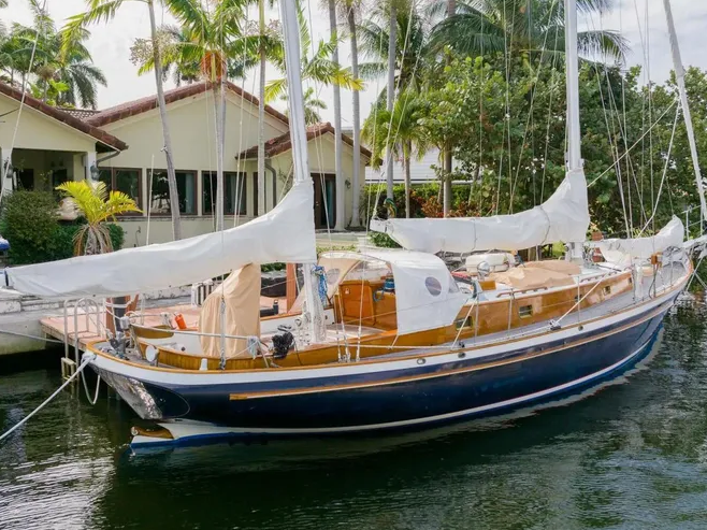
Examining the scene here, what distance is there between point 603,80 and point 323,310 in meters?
17.2

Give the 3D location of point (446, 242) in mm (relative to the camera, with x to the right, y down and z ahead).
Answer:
(1529, -371, 11499)

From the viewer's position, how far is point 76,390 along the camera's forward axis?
42.6 ft

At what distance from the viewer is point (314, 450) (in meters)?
9.82

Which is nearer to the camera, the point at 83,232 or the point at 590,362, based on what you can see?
the point at 590,362

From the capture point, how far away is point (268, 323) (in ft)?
38.4

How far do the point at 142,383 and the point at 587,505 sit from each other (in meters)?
5.66

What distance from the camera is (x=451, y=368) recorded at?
10.0 metres

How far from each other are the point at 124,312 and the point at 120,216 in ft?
39.3

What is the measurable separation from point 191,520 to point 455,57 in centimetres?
2117

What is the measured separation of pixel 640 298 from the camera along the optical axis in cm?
1339

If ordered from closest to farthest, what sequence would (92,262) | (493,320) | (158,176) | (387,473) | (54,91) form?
(92,262)
(387,473)
(493,320)
(158,176)
(54,91)

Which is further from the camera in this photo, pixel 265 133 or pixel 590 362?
pixel 265 133

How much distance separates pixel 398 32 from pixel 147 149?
38.5 ft

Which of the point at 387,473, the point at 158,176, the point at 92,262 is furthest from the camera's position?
the point at 158,176

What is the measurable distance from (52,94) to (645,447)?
40.4 meters

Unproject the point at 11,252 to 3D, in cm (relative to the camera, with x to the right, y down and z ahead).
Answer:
(-899, -34, 1847)

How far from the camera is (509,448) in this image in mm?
10075

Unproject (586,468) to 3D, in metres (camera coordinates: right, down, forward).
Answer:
(3.13, 2.73, 9.41)

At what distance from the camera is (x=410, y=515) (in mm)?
8146

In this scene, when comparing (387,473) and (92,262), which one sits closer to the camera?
(92,262)

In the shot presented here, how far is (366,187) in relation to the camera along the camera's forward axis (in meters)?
33.0

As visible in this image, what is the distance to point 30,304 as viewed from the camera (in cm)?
1517
